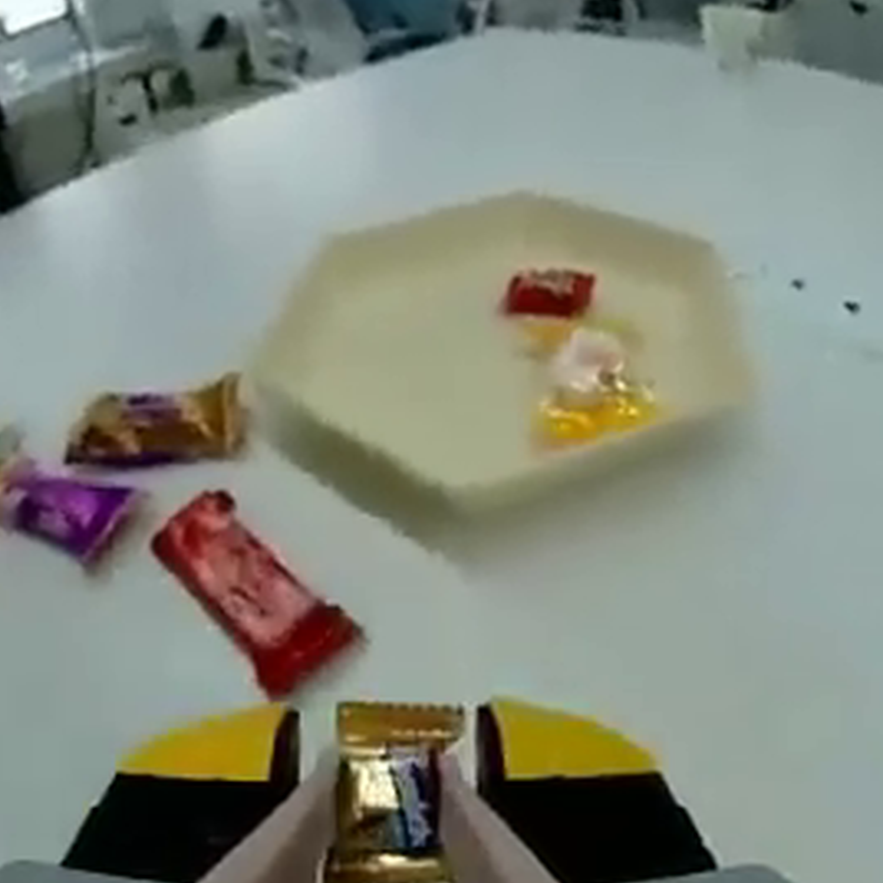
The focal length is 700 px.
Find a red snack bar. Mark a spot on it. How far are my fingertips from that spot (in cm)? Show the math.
Where the fingertips would meet: at (448, 666), depth ≈ 12.8 cm
Red snack bar: at (551, 291), depth ≈ 25.1 cm
Forward = object depth - fingertip depth = 25.1 - 12.8 = 12.3 cm
Right of the fingertips ≈ 4.8 cm
Down from the fingertips ≈ -8.9 cm
Straight-line distance = √(forward² + right² + down²) = √(12.3² + 4.8² + (-8.9)²) = 15.9 cm
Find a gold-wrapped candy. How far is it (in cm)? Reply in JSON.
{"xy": [390, 851], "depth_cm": 8.4}
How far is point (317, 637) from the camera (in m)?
0.150
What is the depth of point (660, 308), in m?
0.254
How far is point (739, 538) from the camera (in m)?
0.174
